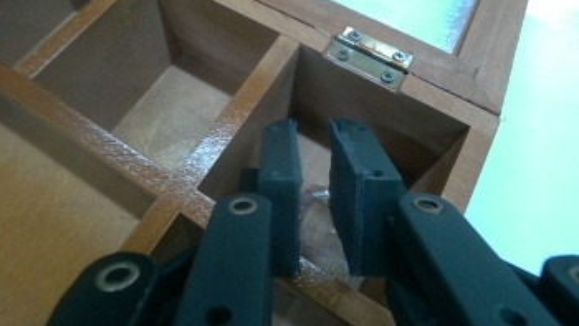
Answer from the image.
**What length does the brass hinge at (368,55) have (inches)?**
1.0

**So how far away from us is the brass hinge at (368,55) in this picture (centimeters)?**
11.4

